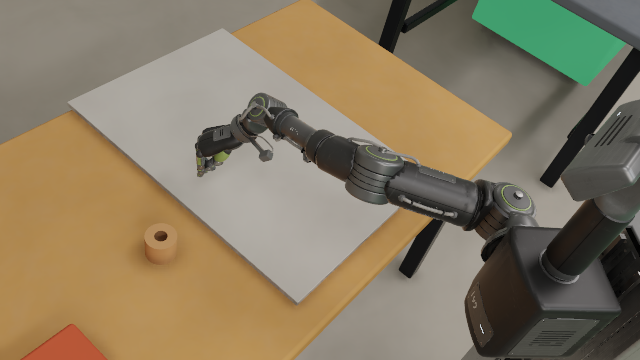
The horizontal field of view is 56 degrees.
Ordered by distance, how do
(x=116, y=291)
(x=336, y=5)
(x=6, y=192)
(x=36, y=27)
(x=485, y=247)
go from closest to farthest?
1. (x=485, y=247)
2. (x=116, y=291)
3. (x=6, y=192)
4. (x=36, y=27)
5. (x=336, y=5)

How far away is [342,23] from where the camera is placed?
204.8cm

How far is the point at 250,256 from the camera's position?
135.5 centimetres

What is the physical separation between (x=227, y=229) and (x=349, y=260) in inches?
11.53

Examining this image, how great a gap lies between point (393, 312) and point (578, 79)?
1915mm

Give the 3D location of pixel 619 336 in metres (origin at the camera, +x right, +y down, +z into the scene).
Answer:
(0.488, 0.255, 0.986)

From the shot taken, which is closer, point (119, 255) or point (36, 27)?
point (119, 255)

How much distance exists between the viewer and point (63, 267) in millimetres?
1265

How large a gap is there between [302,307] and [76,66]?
194.9cm

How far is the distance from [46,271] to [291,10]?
3.909 feet

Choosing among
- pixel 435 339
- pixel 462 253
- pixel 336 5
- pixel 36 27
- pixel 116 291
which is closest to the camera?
pixel 116 291

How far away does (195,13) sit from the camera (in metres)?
3.17

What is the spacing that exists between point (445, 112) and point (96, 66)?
1.71m

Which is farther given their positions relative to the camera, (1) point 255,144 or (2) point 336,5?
(2) point 336,5

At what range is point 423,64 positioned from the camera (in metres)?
3.27

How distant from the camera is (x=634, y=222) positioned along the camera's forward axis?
1.00m

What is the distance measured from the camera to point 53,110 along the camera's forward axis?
8.343ft

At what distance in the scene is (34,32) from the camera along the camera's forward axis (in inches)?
111.60

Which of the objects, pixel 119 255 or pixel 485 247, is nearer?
pixel 485 247

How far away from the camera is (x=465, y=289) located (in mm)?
2356

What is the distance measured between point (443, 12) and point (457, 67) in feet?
1.73

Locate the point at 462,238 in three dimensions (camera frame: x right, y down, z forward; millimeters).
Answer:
(594, 244, 2523)

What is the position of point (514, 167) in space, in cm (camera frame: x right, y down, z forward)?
(92.4, -5.9, 287.4)
